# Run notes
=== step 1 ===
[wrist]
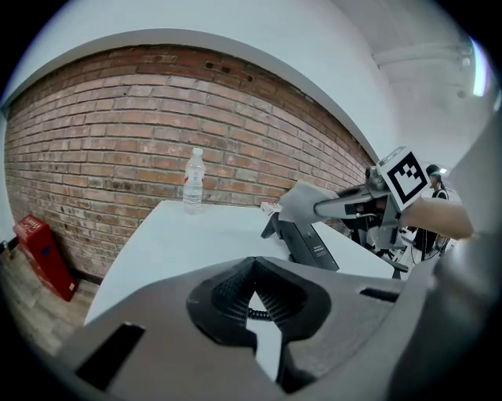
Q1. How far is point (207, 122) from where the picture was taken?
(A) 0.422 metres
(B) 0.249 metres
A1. A

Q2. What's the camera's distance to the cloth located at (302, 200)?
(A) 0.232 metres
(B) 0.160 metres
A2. A

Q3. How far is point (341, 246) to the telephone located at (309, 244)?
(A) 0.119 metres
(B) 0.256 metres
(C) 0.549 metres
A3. B

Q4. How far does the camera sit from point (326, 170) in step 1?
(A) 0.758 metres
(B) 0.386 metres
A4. A

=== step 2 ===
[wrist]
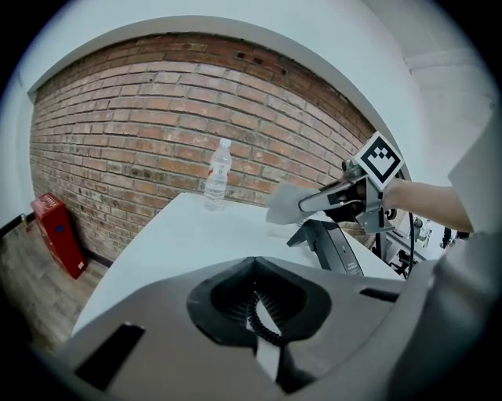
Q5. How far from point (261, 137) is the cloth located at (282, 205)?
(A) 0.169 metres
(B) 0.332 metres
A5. B

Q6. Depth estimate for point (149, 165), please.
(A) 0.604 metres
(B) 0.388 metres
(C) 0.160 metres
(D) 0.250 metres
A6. B

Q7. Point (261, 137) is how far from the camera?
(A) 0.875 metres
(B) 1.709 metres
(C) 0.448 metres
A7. C

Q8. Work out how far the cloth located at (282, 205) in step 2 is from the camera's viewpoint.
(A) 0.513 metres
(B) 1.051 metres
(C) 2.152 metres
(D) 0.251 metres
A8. D

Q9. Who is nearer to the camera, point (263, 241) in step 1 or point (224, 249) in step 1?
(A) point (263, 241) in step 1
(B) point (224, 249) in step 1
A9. B

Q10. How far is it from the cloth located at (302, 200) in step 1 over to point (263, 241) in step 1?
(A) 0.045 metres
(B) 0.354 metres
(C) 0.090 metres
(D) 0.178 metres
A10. D

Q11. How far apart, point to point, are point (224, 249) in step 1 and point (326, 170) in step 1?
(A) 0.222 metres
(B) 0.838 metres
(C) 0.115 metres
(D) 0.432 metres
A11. B

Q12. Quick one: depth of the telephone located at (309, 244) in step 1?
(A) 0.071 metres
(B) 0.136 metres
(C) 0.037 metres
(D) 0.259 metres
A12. D

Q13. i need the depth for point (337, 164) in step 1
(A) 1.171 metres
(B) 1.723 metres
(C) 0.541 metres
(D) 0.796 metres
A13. D

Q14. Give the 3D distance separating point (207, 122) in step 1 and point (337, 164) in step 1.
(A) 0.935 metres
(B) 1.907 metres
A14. A

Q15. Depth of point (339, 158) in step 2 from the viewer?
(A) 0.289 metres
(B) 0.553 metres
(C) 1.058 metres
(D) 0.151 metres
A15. B

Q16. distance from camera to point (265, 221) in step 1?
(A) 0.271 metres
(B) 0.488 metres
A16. B

